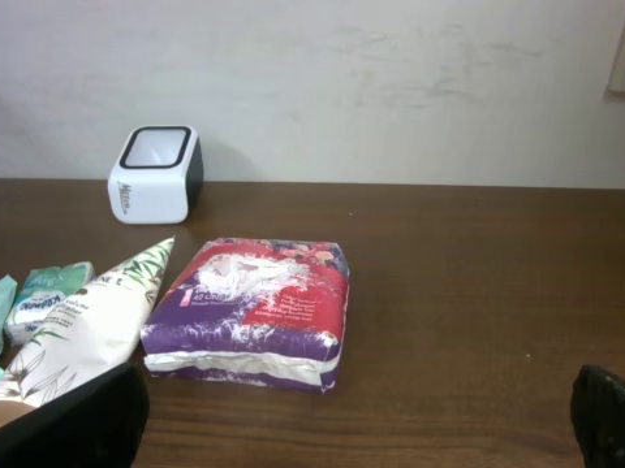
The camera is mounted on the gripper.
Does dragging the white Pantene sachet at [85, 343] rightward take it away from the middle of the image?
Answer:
No
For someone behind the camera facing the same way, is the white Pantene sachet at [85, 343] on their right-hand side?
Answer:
No
